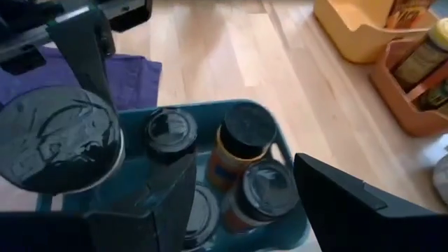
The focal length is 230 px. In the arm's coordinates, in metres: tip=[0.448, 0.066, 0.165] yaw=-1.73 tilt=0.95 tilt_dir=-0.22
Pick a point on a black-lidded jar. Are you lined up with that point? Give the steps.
Black-lidded jar: pixel (266, 192)
Going straight down, the gripper lands at: (226, 216)
Gap right in the picture ~ 0.024 m
Gap up in the picture ~ 0.006 m
Picture right, in the arm's axes = (cos(yaw), sin(yaw)) = (cos(-1.73), sin(-1.73)) = (-0.159, -0.987)
Picture up, in the arm's axes = (-sin(yaw), cos(yaw)) = (0.987, -0.159)
Move = gap right * picture right + gap up * picture up = 0.024 * (-0.159, -0.987) + 0.006 * (0.987, -0.159) = (0.002, -0.025) m
New position = tip + move = (0.448, 0.066) + (0.002, -0.025) = (0.450, 0.041) m
Distance to move = sqrt(0.002**2 + (-0.025)**2) = 0.025 m
Lined up (within 0.02 m)? 0.025 >= 0.02, so no
